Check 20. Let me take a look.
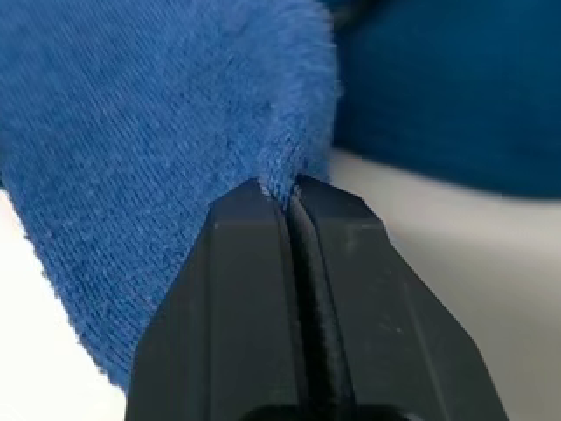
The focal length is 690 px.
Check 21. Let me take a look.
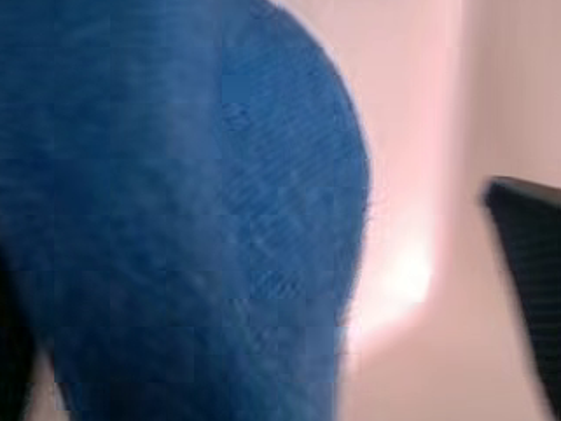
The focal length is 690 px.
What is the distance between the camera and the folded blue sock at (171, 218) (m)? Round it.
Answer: about 0.06 m
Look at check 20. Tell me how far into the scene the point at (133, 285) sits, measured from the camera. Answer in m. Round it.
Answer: about 0.12 m
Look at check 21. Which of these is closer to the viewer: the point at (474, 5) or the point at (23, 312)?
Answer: the point at (23, 312)
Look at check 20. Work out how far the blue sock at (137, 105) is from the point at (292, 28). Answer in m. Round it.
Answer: about 0.04 m
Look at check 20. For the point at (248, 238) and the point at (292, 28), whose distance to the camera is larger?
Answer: the point at (292, 28)
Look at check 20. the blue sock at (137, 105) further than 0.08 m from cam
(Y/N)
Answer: Y
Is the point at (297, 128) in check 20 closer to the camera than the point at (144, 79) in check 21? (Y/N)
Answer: N
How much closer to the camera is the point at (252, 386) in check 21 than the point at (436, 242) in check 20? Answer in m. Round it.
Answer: 0.07 m
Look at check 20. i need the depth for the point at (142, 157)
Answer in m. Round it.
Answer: about 0.13 m
